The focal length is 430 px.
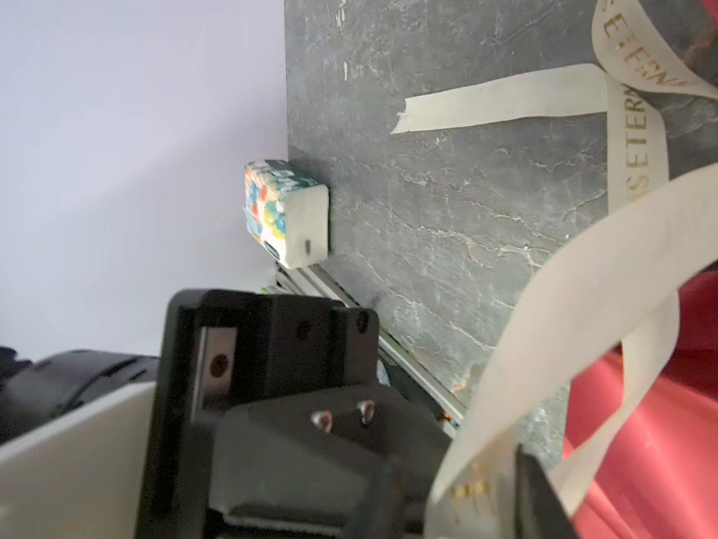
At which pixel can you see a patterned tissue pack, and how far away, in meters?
[285, 212], 0.498 meters

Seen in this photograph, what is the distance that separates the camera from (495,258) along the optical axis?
0.960 ft

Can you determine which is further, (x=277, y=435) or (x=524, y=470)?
(x=277, y=435)

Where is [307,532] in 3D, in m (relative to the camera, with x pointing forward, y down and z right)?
(0.111, 0.057, -0.010)

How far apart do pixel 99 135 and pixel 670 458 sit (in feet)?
2.039

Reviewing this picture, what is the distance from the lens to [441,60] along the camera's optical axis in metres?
0.305

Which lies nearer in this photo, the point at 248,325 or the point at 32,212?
the point at 248,325

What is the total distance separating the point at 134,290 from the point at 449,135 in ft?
1.653

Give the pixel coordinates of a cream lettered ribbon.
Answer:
[634,235]

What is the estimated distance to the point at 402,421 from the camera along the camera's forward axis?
0.142m

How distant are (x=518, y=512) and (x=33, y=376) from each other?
0.188 m

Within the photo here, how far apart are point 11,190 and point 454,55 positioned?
1.679 feet

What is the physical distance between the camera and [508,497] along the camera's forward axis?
9.5 centimetres

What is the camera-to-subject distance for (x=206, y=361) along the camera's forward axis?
133 mm

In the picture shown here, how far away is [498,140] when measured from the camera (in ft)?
0.883

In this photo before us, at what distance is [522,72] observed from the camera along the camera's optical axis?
0.791ft

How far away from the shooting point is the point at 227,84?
59.0 centimetres

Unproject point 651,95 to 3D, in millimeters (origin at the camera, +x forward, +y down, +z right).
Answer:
(176, -78, 139)

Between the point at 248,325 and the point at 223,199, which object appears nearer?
the point at 248,325
